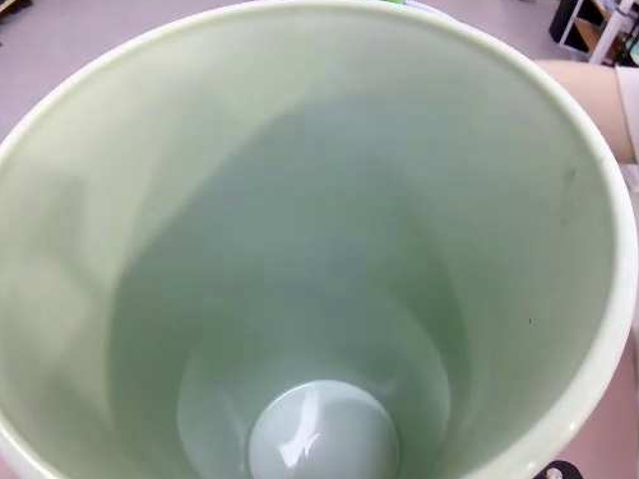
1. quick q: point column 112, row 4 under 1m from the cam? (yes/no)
No.
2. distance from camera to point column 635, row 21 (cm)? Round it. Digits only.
175
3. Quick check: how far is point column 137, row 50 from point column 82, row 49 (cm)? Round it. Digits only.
245
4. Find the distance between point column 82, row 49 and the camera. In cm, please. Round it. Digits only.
203
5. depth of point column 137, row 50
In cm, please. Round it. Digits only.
10
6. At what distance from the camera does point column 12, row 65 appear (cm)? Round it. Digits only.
196
